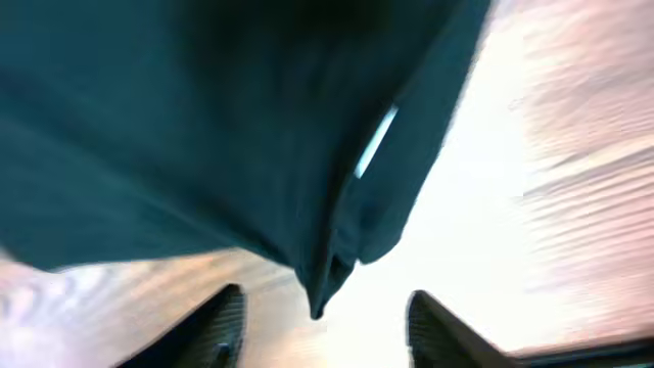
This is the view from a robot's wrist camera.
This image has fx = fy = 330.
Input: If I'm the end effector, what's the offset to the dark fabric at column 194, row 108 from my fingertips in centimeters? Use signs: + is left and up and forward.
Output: (6.1, 3.6, 8.3)
